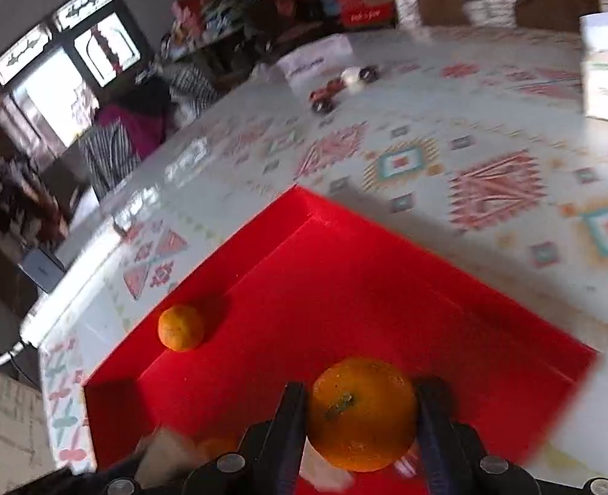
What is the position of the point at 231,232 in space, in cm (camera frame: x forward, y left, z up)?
(34.5, 6.8, 1.5)

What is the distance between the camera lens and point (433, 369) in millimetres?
166

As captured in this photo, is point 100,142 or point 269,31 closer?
point 100,142

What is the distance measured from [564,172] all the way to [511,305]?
0.501 feet

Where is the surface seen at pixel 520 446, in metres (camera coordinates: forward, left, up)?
(0.121, -0.089, -0.082)

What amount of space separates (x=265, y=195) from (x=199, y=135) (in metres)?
0.359

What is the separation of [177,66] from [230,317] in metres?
1.104

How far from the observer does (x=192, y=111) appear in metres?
1.085

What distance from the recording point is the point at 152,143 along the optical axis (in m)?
1.032

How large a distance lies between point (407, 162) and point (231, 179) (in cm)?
21.2

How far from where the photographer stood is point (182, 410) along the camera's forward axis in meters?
0.219

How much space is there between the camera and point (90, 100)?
4.035 m

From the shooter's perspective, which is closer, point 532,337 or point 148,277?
point 532,337

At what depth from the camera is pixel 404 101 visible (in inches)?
15.40

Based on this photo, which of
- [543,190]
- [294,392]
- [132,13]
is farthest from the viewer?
[132,13]

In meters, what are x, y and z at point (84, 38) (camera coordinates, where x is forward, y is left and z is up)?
(3.695, 2.934, 2.790)

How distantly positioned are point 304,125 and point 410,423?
0.410 metres

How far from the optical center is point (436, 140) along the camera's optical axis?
0.309 m

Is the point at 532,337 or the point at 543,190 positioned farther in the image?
the point at 543,190

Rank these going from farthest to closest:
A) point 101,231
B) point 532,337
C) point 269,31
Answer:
point 269,31 → point 101,231 → point 532,337

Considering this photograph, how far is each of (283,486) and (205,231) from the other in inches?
12.67

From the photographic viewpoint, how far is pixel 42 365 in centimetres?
37.6

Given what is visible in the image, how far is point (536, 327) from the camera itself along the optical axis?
0.130m
